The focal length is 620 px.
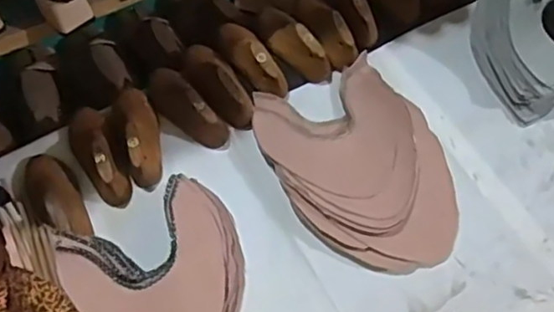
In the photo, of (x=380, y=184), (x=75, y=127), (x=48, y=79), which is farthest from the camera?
(x=48, y=79)

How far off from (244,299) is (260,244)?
2.58 inches

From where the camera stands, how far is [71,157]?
761 mm

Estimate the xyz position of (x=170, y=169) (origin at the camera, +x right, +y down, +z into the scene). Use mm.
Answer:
(-130, 16, 755)

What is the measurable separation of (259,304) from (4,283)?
0.26 metres

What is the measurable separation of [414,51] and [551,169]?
22.8 cm

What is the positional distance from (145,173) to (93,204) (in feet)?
0.25

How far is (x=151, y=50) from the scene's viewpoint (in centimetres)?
92.8

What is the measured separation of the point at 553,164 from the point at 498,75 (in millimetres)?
128

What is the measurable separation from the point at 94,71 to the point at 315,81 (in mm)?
312

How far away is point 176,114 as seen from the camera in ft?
2.52

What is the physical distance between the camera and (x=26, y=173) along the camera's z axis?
730 millimetres

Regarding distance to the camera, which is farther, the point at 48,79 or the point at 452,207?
the point at 48,79

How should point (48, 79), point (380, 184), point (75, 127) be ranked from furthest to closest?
point (48, 79) → point (75, 127) → point (380, 184)

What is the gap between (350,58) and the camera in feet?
2.57

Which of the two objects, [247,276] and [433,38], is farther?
[433,38]

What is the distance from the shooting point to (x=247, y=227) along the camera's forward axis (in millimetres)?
716

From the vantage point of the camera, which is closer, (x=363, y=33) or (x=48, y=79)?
(x=363, y=33)

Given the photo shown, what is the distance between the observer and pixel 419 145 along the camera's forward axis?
70.9 cm

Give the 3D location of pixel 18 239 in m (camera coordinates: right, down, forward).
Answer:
(-0.283, 0.092, 0.680)

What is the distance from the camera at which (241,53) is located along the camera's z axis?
77.5 cm

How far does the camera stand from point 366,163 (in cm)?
70.1

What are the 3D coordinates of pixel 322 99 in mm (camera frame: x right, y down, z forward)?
(59, -73, 797)
